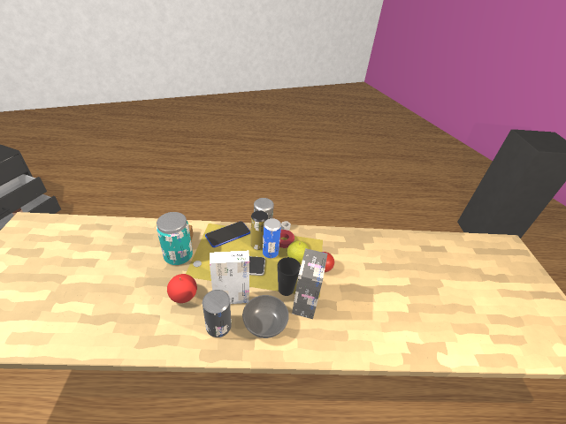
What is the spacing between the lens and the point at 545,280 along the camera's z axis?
1072 millimetres

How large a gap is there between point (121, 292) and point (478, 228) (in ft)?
7.444

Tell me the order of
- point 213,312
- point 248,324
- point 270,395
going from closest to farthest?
point 213,312 → point 248,324 → point 270,395

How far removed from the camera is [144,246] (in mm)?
1050

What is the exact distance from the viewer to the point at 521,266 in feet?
3.651

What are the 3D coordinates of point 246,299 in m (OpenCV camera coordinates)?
(-0.103, 0.248, 0.911)

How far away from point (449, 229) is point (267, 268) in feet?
6.338

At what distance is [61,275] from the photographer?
0.945 m

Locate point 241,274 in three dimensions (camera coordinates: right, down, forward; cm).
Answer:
(-10.6, 16.1, 83.4)

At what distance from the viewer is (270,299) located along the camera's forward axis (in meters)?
0.900

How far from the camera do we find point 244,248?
1.077 metres

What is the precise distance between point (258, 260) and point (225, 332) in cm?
26.5

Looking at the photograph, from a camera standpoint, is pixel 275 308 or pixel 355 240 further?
pixel 355 240

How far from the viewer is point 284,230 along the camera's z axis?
1131mm

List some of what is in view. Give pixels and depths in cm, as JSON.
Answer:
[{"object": "phone", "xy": [227, 234], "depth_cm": 110.9}, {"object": "can", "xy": [217, 313], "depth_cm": 76.0}, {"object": "cup", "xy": [287, 280], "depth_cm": 88.9}]

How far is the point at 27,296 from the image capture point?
2.904ft

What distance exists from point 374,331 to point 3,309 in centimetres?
98.8

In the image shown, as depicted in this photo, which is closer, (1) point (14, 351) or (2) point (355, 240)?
(1) point (14, 351)
